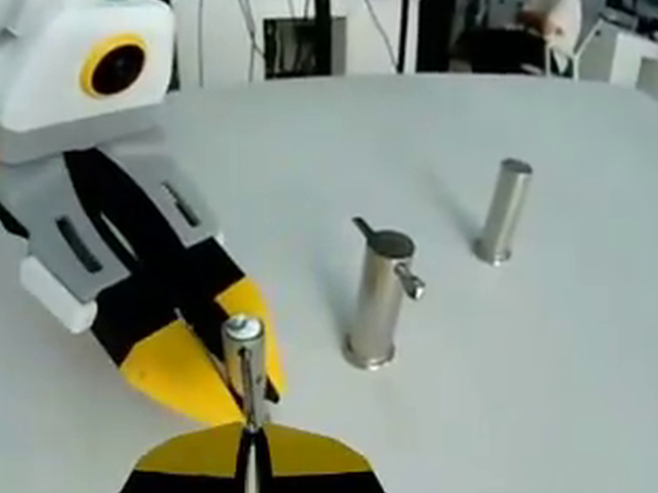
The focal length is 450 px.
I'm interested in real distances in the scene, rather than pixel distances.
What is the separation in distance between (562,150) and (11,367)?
520 mm

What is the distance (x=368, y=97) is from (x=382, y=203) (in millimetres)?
240

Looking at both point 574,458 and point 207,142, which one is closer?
point 574,458

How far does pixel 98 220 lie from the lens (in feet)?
0.483

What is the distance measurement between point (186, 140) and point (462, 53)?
291.8cm

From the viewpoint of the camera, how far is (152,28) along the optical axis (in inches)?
5.19

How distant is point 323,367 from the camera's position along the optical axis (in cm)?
20.2

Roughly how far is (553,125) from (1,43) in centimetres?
56.4

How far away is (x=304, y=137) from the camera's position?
40.6 cm

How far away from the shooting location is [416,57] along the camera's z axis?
2.054 metres

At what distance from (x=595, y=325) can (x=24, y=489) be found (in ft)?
0.993

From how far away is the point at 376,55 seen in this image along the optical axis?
6.599 feet

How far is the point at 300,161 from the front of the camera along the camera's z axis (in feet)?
1.210

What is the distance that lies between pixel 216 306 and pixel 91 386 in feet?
0.260

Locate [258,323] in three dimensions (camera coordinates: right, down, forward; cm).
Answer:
(-2.2, 2.4, 13.7)

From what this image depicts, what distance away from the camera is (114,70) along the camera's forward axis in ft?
0.427

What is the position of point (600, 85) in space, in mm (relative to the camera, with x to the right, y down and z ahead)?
(576, -311, 756)

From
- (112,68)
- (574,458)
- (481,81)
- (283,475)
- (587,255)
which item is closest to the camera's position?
(283,475)

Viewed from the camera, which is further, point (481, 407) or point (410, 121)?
point (410, 121)

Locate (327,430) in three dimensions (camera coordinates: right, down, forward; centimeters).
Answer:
(0.2, 7.6, 17.5)

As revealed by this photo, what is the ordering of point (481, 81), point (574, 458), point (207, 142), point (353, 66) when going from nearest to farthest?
1. point (574, 458)
2. point (207, 142)
3. point (481, 81)
4. point (353, 66)

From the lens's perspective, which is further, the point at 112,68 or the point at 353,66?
the point at 353,66

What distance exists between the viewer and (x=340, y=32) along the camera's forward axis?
1992 millimetres
